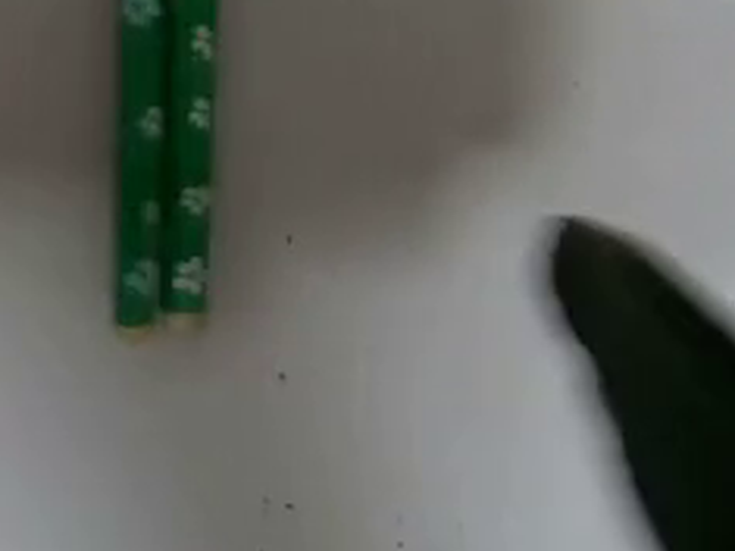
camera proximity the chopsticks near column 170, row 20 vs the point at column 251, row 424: The chopsticks near column 170, row 20
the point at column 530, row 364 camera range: 0.175 metres
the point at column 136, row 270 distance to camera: 0.151 metres
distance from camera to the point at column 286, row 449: 0.172 metres
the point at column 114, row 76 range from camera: 0.148 metres
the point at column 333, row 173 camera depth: 0.159 metres
